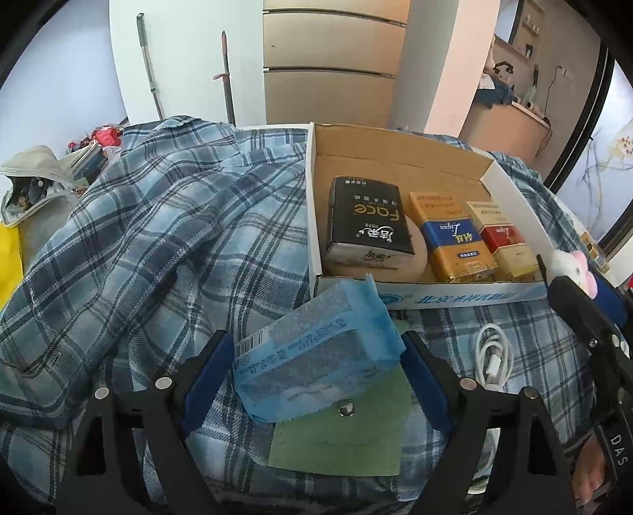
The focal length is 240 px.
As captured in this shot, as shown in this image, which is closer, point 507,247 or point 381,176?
point 507,247

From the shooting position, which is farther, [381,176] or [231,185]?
[381,176]

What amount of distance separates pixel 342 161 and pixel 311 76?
0.750 m

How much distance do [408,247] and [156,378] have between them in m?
0.171

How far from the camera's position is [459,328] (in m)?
0.150

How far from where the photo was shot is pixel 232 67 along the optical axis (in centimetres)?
93.4

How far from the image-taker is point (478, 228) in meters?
0.187

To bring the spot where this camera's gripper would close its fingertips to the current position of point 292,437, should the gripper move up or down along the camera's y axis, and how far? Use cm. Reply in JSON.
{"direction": "down", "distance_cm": 5.1}

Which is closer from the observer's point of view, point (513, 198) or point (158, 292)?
point (158, 292)

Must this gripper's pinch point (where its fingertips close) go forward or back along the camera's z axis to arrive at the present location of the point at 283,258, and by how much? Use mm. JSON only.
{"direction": "forward", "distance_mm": 42}

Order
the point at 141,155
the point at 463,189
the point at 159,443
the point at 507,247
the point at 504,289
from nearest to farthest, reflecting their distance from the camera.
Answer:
the point at 159,443 → the point at 504,289 → the point at 507,247 → the point at 141,155 → the point at 463,189

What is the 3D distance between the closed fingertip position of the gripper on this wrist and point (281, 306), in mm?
31

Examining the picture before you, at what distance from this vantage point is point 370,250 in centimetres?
13.2

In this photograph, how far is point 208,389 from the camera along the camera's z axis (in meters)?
0.077

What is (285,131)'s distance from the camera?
10.61 inches

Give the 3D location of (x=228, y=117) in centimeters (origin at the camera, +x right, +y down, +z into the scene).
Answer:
(-41.9, -71.2, 93.9)

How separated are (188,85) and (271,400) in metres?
1.571

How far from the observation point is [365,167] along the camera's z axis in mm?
240

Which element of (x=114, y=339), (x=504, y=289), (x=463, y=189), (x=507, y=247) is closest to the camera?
(x=114, y=339)

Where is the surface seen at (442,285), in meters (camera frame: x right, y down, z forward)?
(0.070, 0.010, 0.122)

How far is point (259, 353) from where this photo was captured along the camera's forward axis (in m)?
0.102

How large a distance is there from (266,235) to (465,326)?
16.5cm

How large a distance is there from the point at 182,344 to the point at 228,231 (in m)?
0.092

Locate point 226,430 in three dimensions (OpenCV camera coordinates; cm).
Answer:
(-4.7, 8.5, 10.0)

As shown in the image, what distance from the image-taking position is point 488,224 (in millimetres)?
181

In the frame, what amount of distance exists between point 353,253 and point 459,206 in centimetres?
13.5

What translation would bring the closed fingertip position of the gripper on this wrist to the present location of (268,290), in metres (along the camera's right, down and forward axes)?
(-0.031, -0.020, 0.025)
